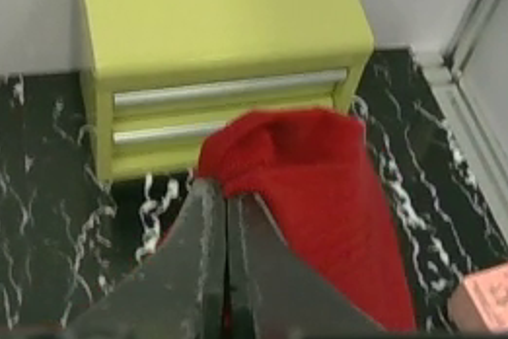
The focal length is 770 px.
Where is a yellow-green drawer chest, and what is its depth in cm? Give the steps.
Pixel: (201, 36)
Opposite edges: (84, 68), (370, 49)
Size in the image = √((370 − 84)² + (68 − 49)²) = 287 px
Real size ≈ 27.8 cm
Distance = focal length × real size / size in the image = 770 × 27.8 / 287 = 74.6 cm
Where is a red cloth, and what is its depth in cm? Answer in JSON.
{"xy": [300, 158], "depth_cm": 15.6}
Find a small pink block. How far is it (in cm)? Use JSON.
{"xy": [491, 302], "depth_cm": 72.2}
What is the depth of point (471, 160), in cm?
91.3
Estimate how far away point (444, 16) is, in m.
1.002
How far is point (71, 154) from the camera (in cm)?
84.5
